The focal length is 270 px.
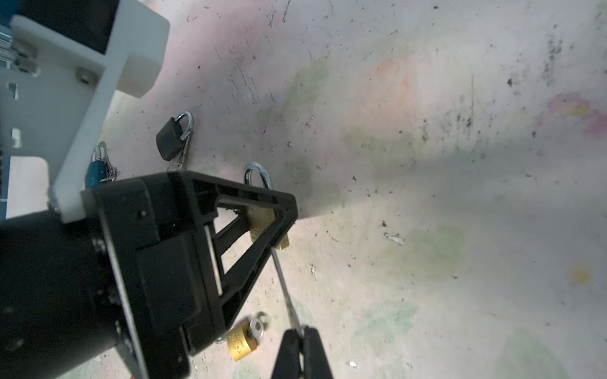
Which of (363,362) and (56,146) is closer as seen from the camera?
(56,146)

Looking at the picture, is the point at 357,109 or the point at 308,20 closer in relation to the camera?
the point at 357,109

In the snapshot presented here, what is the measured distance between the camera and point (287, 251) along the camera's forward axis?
0.203m

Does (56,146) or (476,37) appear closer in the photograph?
(56,146)

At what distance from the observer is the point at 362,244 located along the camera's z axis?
175 mm

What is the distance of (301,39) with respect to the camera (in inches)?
8.45

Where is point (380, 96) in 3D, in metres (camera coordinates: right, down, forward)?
(0.051, -0.057, 0.178)

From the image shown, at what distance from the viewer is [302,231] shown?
0.198 metres

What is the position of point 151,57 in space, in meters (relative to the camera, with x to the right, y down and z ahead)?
(-0.065, -0.053, 0.114)

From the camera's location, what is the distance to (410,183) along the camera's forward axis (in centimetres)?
16.5

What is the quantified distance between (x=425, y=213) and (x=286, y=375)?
0.119 meters

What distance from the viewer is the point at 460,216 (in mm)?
150

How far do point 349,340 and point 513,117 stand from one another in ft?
0.498

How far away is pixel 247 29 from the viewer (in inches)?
9.70

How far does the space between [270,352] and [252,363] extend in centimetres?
2.0

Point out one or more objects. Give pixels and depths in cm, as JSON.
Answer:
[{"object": "key", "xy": [284, 286], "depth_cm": 19.6}]

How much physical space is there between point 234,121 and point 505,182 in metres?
0.202

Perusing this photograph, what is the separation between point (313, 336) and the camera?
0.088 metres
